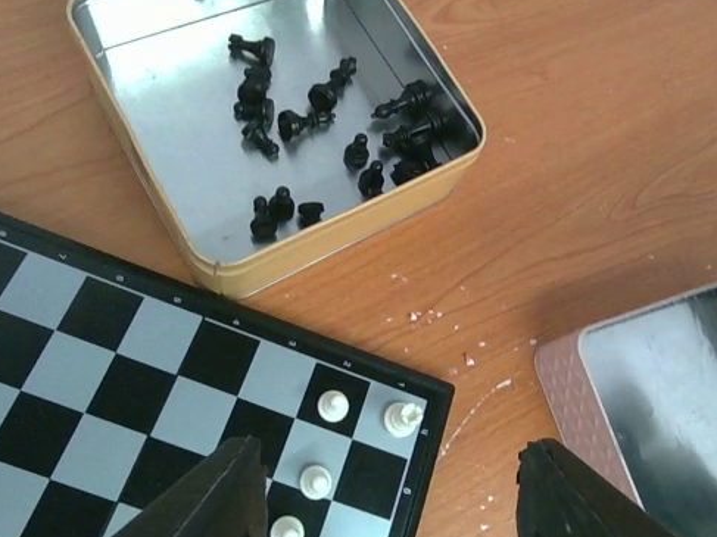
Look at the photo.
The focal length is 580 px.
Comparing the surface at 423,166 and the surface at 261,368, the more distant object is the surface at 423,166.
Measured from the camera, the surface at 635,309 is 376mm away.
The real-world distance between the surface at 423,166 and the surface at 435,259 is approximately 61mm.
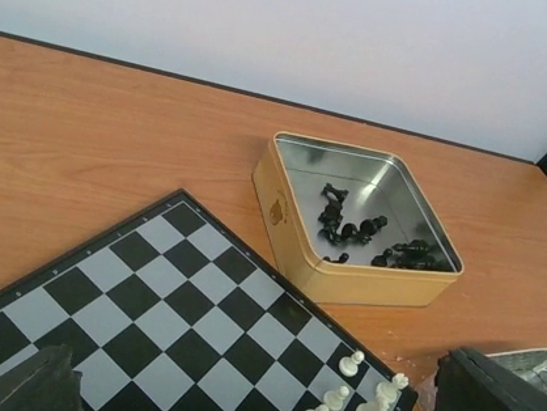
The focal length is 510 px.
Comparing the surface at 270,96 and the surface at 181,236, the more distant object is the surface at 270,96.
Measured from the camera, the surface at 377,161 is 631mm away.
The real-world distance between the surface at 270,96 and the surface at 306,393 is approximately 473mm.
